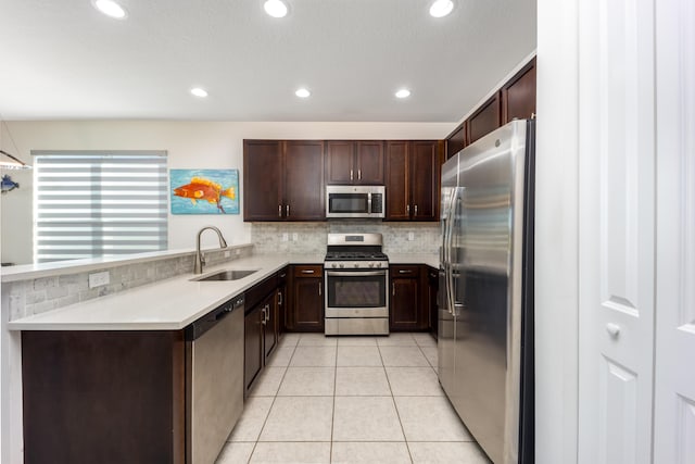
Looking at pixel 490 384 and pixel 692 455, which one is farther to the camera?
pixel 490 384

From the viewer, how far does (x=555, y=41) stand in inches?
42.3

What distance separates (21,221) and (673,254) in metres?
6.15

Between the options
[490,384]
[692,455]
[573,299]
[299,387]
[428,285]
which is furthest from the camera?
[428,285]

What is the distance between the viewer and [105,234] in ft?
12.5

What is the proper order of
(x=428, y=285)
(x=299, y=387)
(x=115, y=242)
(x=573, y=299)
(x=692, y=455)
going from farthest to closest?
(x=115, y=242) → (x=428, y=285) → (x=299, y=387) → (x=573, y=299) → (x=692, y=455)

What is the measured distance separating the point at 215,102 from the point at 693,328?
3.93m

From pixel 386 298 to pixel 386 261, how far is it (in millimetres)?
438

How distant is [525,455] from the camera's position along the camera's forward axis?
1219mm

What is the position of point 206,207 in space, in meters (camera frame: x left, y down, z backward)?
(2.00, -0.36, -3.82)

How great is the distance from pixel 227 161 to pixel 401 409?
365 cm

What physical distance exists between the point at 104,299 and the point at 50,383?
43 cm

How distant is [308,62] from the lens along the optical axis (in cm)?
239

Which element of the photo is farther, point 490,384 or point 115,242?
point 115,242

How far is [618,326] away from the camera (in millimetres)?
828

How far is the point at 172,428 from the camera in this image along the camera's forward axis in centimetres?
108

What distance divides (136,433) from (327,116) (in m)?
3.49

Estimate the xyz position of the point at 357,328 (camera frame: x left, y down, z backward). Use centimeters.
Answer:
(-12, 114, -317)

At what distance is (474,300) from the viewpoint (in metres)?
1.53

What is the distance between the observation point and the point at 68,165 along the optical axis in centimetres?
377

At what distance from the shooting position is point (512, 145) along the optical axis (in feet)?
4.05

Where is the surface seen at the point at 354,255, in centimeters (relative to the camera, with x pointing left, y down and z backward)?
(-9, 31, -347)

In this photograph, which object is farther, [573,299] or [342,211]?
[342,211]
